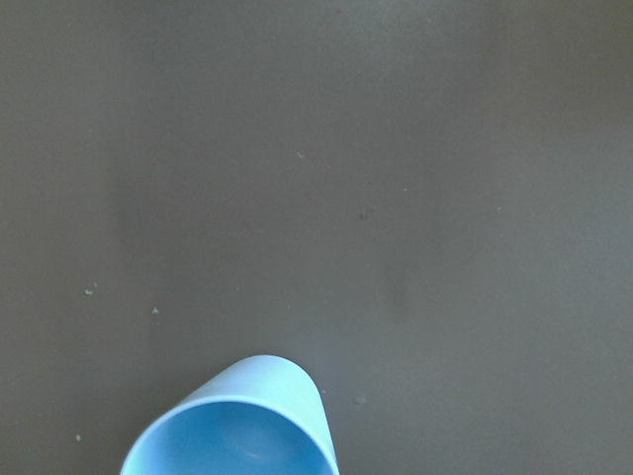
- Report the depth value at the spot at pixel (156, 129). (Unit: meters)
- It's 0.233 meters away.
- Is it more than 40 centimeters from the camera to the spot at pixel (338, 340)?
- no
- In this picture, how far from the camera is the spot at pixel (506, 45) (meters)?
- The camera is 0.225 meters from the spot at pixel (506, 45).
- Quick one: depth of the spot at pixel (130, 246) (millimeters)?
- Looks like 236 millimeters.
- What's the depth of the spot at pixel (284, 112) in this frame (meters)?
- Around 0.230 meters.
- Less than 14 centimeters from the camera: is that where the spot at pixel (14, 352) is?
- no
